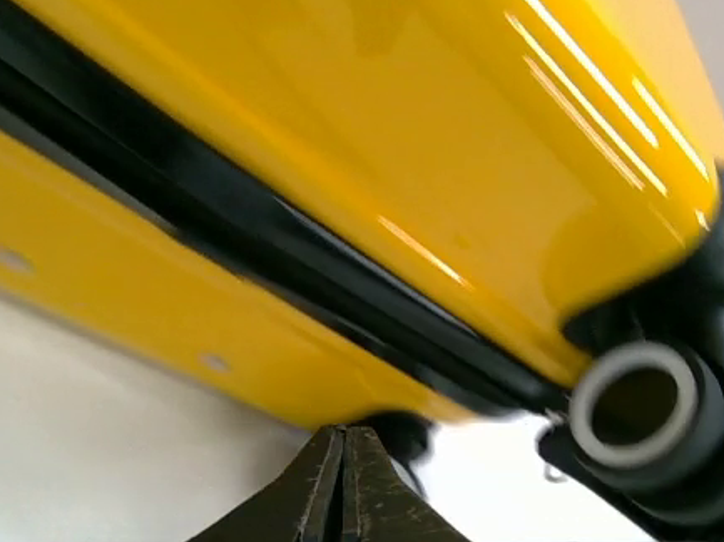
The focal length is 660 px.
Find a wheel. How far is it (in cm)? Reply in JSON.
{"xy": [649, 415], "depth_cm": 24.2}
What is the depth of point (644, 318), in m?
0.240
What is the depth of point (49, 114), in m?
0.170
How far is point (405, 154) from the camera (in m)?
0.182
